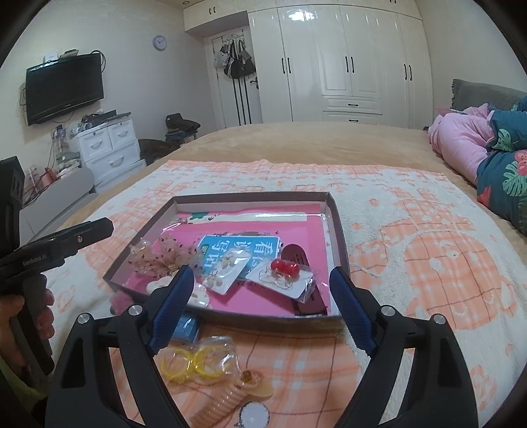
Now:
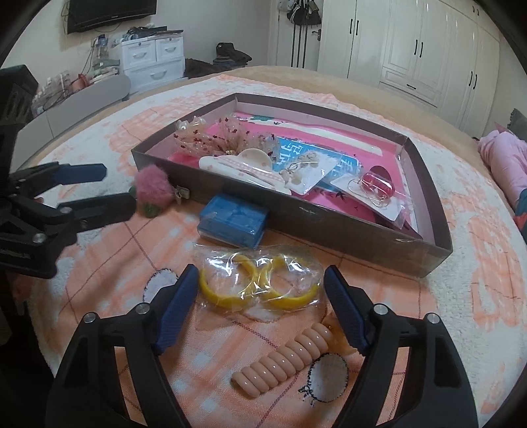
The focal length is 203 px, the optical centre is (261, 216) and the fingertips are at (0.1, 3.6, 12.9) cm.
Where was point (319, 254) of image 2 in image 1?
[241, 337]
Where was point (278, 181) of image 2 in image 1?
[200, 291]
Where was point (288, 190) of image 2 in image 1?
[207, 298]
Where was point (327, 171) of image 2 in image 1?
[243, 266]
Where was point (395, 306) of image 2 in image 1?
[307, 365]
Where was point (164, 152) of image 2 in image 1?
[125, 273]
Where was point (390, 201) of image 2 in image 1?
[298, 278]
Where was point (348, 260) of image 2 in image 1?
[264, 336]
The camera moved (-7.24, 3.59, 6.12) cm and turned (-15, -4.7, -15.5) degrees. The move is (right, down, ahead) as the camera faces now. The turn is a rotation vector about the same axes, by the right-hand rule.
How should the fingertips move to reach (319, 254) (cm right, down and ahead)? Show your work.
In image 1: (241, 337)
Lens distortion: too large to triangulate
Depth by eye ≈ 14.2 cm
Right of the camera ≈ 4.3 cm
Down from the camera ≈ 2.7 cm
From the fingertips = (right, down, depth) − fingertips = (4.3, 2.7, 14.2) − (0.1, 3.6, 12.9) = (4.2, -0.9, 1.3) cm
Would the fingertips close on that exact spot? maybe
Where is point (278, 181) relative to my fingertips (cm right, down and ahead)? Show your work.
In image 1: (200, 291)
Lens distortion: too large to triangulate
Depth by eye ≈ 15.5 cm
Right of the camera = (x − centre x) × depth / focal length = (278 − 261) × 15.5 / 203 = 1.3 cm
Down from the camera = (y − centre y) × depth / focal length = (181 − 216) × 15.5 / 203 = -2.7 cm
From the fingertips = (right, down, depth) − fingertips = (1.3, -2.7, 15.5) − (0.1, 3.6, 12.9) = (1.2, -6.3, 2.6) cm
Would the fingertips close on that exact spot? no
